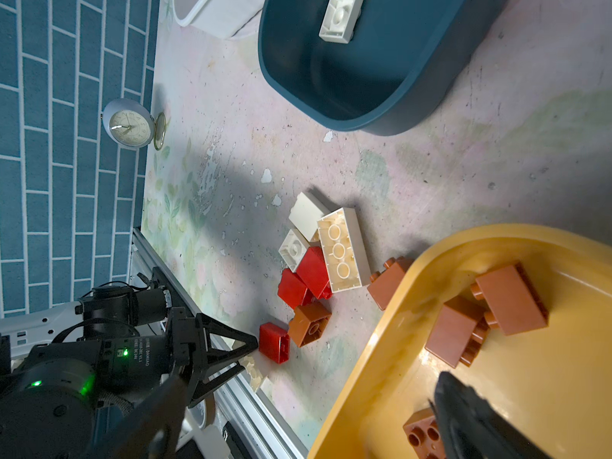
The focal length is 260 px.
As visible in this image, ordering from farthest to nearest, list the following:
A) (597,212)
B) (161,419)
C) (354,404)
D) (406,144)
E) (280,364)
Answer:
(280,364), (406,144), (354,404), (597,212), (161,419)

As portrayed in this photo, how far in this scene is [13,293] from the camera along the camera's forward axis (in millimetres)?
596

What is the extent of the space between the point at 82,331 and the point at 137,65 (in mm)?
576

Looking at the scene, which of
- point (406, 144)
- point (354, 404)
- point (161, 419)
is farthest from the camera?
point (406, 144)

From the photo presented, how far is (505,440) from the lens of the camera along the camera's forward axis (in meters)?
0.062

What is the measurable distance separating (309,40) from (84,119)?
0.616 meters

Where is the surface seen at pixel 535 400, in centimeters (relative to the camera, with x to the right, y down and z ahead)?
(13.6, 9.5, 14.9)

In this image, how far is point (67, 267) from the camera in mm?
652

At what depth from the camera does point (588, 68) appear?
0.465 feet

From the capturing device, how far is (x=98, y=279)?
0.709m

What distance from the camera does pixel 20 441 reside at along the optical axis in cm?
13.2

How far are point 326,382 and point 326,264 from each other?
0.392ft

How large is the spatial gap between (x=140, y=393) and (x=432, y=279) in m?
0.253

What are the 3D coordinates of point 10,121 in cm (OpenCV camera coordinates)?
(-58.7, -20.1, 51.9)

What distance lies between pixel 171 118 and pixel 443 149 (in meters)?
0.536

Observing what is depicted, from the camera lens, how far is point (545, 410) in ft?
0.480

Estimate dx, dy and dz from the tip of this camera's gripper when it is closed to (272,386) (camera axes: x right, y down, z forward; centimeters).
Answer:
(-4.1, 13.0, 22.4)

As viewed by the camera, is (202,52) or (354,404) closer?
(354,404)

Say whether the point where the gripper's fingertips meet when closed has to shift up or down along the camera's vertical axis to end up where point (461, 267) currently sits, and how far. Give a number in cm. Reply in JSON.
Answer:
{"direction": "up", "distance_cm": 3.1}

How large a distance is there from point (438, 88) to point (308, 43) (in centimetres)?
14.5

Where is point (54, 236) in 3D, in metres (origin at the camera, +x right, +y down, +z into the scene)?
(-0.604, 0.016, 0.616)

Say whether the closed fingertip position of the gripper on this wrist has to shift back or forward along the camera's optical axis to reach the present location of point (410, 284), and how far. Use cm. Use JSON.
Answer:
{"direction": "forward", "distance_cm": 4.4}

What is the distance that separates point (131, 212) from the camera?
715 mm

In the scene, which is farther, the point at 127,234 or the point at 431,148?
the point at 127,234

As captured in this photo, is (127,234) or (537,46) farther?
(127,234)

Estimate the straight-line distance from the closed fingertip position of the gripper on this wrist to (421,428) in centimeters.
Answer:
13.7

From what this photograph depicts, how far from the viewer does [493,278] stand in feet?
0.453
